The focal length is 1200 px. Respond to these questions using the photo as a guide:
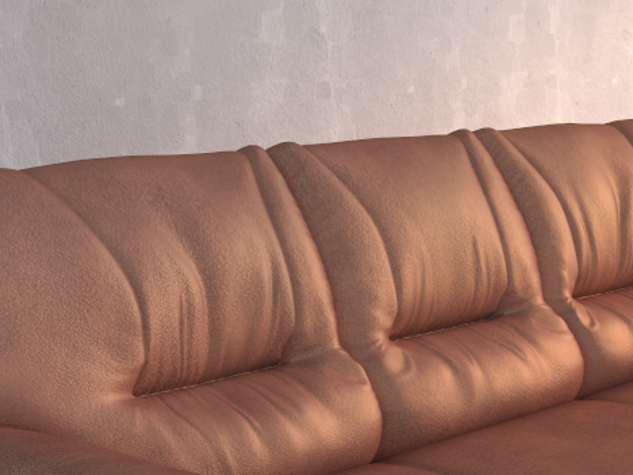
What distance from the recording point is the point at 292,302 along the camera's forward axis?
1942 mm

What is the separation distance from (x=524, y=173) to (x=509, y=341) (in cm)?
41

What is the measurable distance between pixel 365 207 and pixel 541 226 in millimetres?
469

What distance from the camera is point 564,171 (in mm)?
2542

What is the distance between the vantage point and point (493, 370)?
2.13 metres

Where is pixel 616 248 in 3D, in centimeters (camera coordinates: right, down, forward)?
(62, 3, 258)

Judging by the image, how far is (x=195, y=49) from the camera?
3.09 meters

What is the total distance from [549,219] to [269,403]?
86 cm

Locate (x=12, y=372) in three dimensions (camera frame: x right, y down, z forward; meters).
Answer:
(-0.41, 0.18, 1.59)

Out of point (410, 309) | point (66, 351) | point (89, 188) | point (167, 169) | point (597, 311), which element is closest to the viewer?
point (66, 351)

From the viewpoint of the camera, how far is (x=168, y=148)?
305 centimetres

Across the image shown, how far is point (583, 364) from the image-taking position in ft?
7.64

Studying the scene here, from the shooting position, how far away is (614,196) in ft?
8.55

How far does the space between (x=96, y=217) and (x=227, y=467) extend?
42 cm

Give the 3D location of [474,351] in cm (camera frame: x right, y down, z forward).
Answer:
(28, 20, 215)

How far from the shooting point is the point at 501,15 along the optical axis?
155 inches

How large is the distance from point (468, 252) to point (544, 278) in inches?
9.8

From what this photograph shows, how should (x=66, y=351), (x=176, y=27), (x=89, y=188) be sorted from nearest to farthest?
(x=66, y=351), (x=89, y=188), (x=176, y=27)

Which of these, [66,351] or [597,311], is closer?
[66,351]

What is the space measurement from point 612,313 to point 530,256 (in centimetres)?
24

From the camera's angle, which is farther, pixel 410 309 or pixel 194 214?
pixel 410 309

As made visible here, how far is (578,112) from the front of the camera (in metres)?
4.24
